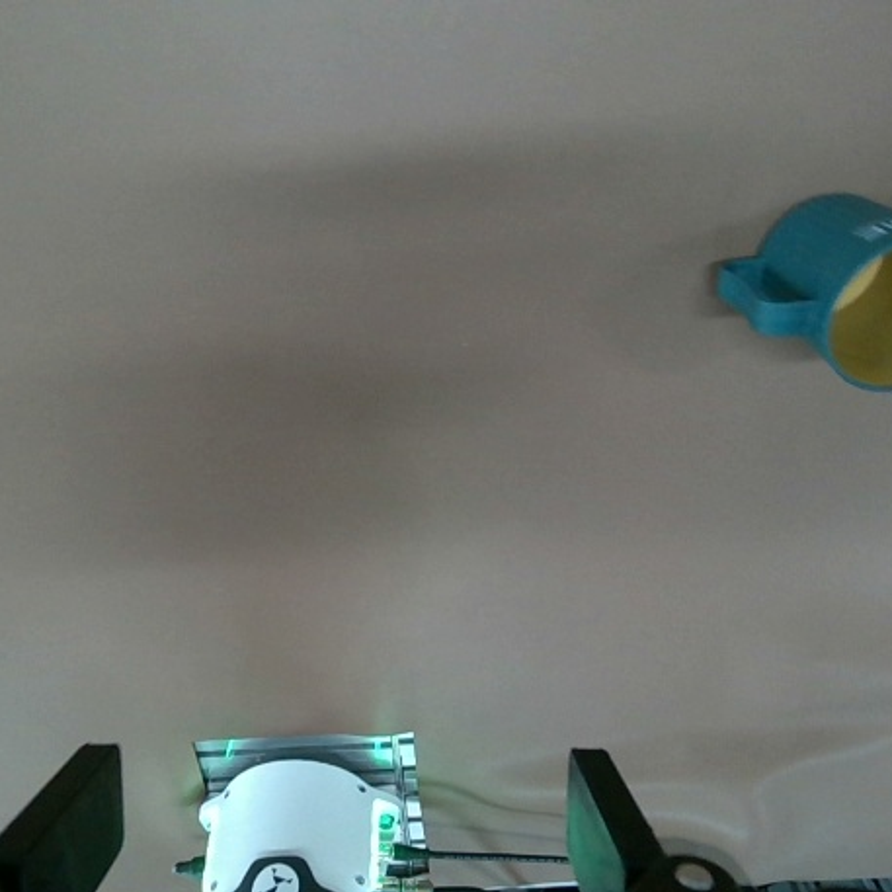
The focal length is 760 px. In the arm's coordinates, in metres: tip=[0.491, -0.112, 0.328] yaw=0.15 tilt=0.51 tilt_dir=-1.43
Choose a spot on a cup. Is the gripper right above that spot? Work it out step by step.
Cup: at (881, 293)
Going straight down, the gripper lands at: (377, 261)
Offset right in the image ~ 0.280 m
Offset up in the image ~ -0.011 m
Image right, in the arm's axes = (cos(yaw), sin(yaw)) = (cos(0.15), sin(0.15)) = (0.989, 0.149)
Image up, in the arm's axes = (-sin(yaw), cos(yaw)) = (-0.149, 0.989)
Move = offset right * image right + offset up * image up = 0.280 * (0.989, 0.149) + (-0.011) * (-0.149, 0.989) = (0.279, 0.031) m
Goal = tip + move = (0.491, -0.112) + (0.279, 0.031) = (0.770, -0.081) m
Distance to move = sqrt(0.279**2 + 0.031**2) = 0.281 m
Lined up (within 0.02 m)? 0.281 >= 0.02, so no
